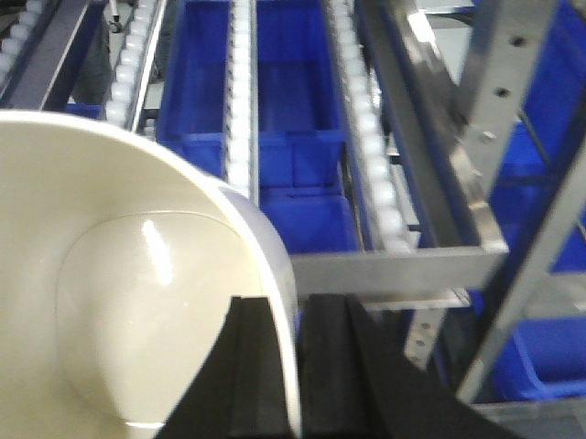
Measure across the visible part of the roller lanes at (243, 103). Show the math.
Physical size ≈ 3.8 cm
Edge pixels: (226, 103), (257, 103)
Apparent size = 257 − 226 = 31 px
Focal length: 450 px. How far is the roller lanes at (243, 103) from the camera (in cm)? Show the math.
Distance from the camera = focal length × physical size / apparent size = 450 × 3.8 / 31 = 55.2 cm
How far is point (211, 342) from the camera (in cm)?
17.6
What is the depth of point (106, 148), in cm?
13.3
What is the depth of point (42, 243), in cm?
16.1
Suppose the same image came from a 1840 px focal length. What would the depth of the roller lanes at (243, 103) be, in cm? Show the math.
Distance from the camera = focal length × physical size / apparent size = 1840 × 3.8 / 31 = 225.5 cm
